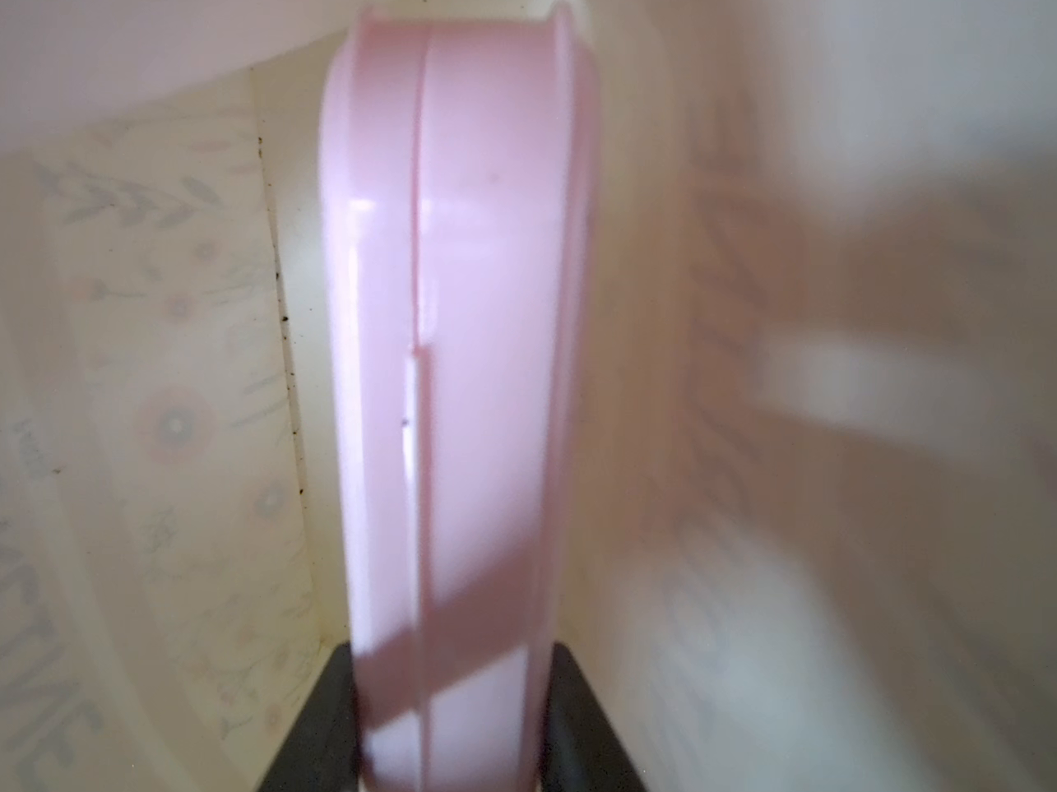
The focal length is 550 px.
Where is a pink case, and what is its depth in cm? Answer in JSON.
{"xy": [456, 104], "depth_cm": 6.3}
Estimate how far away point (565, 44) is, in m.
0.064
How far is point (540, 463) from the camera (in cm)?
7.2
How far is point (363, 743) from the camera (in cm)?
8.1
